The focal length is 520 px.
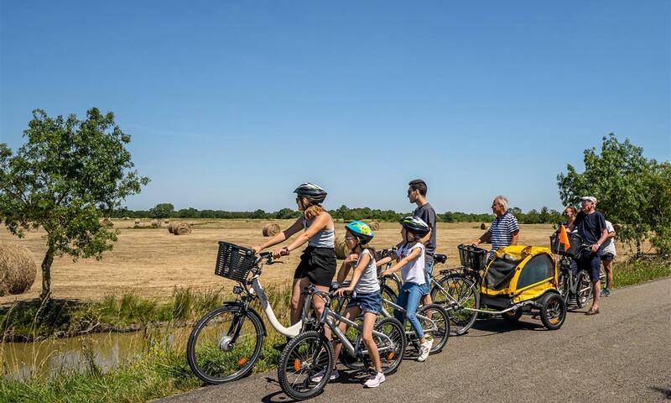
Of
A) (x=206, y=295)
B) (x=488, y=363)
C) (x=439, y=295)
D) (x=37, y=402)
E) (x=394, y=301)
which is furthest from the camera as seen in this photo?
(x=206, y=295)

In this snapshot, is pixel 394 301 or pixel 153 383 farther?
pixel 394 301

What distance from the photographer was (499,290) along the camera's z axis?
27.2 feet

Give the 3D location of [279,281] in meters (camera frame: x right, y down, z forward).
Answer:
(-2.01, 2.89, 18.80)

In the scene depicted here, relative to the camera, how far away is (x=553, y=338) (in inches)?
303

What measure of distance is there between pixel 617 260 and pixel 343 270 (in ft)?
70.4

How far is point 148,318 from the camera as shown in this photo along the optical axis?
13.4 m

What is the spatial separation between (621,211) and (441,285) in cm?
1392

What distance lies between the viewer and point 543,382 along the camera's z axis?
5.75 m

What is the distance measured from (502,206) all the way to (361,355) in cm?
419

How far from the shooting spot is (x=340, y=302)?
6383mm

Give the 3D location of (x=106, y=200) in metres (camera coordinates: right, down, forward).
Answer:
(-6.48, -0.04, 14.73)

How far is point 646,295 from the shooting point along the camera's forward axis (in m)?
11.3

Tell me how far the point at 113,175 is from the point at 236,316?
10.7 metres

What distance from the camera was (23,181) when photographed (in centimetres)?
1357

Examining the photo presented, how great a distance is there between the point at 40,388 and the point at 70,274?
56.4 feet

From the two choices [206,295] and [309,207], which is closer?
[309,207]

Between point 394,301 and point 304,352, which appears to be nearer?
point 304,352

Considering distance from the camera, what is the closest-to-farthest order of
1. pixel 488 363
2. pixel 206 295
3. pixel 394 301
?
pixel 488 363 → pixel 394 301 → pixel 206 295

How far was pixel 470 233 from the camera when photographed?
51875 millimetres

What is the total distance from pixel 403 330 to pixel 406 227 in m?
1.26

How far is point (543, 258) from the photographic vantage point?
8594 millimetres

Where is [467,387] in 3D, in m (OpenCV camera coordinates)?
(1.42, 1.99, 5.59)
